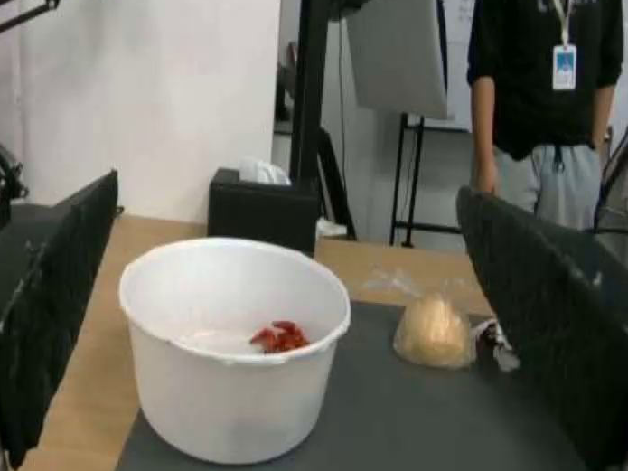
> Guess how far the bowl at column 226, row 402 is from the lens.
Somewhere near 36.7 cm.
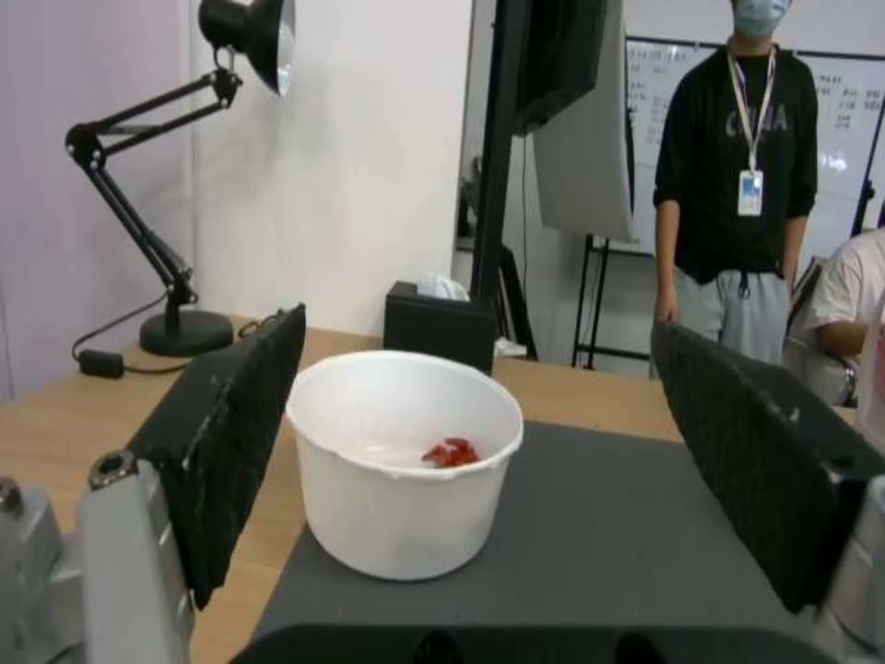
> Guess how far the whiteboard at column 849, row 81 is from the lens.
Somewhere near 252.2 cm.
